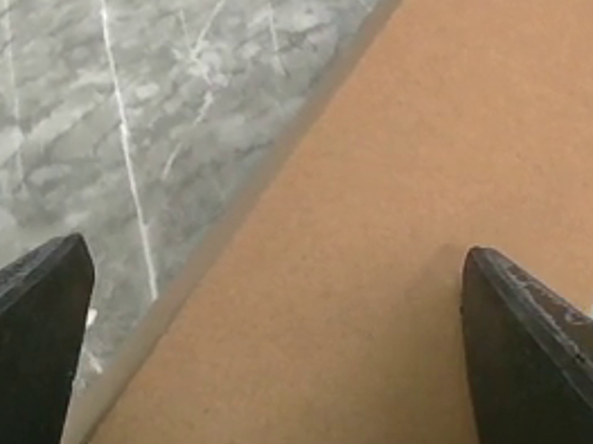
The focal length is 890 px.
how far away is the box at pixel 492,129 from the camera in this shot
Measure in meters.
About 0.172 meters

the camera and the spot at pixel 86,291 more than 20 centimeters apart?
No

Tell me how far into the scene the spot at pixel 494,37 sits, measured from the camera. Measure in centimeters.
About 18.2 centimeters

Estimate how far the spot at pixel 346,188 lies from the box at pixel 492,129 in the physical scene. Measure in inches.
About 1.4 inches

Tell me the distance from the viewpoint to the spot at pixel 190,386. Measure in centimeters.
About 13.5 centimeters

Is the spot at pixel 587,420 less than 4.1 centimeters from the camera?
No

